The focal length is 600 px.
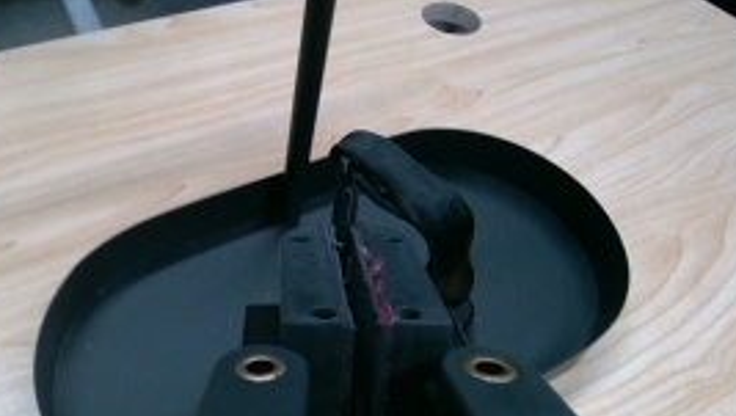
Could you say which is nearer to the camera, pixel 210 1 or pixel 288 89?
pixel 288 89

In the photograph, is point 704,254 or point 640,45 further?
point 640,45

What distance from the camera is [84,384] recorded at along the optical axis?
0.246 meters

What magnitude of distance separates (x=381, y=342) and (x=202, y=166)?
11.53 inches

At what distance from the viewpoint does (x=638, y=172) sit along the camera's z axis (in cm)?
42.0

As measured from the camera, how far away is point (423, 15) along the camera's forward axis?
0.511m

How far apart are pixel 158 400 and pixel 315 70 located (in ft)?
0.520

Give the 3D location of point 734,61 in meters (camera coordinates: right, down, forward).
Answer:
(0.294, -0.118, 0.540)

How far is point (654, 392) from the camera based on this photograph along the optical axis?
30.8 cm

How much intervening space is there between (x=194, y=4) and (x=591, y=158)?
142.2 cm

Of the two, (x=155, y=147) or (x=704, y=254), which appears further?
(x=704, y=254)

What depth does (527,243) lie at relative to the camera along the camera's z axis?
35.6 centimetres

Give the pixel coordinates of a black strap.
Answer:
[414,205]

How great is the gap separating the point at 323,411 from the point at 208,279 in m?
0.229

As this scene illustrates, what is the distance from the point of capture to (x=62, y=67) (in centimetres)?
38.8

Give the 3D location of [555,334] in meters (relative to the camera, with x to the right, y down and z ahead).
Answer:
(0.094, 0.065, 0.317)

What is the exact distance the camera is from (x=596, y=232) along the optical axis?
350 millimetres

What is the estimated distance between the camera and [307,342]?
0.078 m
